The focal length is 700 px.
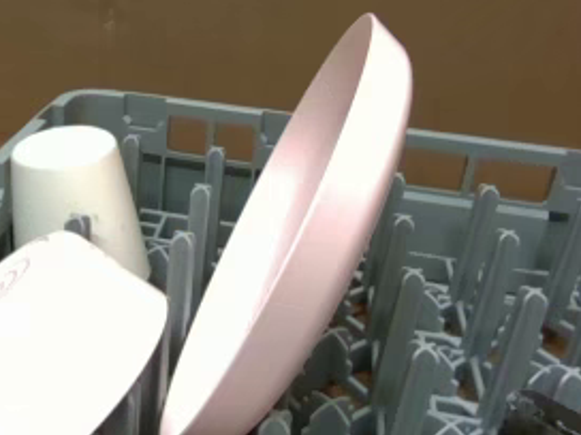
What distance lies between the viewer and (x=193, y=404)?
0.288 metres

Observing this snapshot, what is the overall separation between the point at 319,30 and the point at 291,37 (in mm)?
22

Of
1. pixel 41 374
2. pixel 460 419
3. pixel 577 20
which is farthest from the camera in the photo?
pixel 577 20

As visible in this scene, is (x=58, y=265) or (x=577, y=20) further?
(x=577, y=20)

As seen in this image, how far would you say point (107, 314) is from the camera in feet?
0.767

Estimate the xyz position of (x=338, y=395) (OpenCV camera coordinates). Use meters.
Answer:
(0.022, 0.090, 0.371)

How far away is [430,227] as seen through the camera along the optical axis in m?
0.474

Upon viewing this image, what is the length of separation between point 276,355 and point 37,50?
0.465 m

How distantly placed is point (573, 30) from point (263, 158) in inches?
10.56

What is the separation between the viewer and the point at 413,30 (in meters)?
0.560

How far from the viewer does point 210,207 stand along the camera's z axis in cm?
37.4

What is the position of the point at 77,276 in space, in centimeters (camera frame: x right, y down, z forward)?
(-7.5, 2.1, 23.8)

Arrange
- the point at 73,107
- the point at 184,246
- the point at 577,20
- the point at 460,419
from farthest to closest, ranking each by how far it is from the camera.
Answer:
the point at 577,20 → the point at 73,107 → the point at 460,419 → the point at 184,246

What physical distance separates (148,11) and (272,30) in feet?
0.338

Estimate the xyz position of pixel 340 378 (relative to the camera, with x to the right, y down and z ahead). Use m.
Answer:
(0.023, 0.082, 0.372)

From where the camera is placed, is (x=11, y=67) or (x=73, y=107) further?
(x=11, y=67)

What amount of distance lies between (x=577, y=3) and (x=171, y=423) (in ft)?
1.474

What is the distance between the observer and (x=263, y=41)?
0.564m

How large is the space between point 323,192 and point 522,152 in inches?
11.35

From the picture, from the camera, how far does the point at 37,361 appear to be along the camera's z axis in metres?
0.211

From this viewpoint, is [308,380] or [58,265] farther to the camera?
[308,380]

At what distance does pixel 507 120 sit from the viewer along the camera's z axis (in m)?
0.594

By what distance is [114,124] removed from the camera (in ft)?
1.498
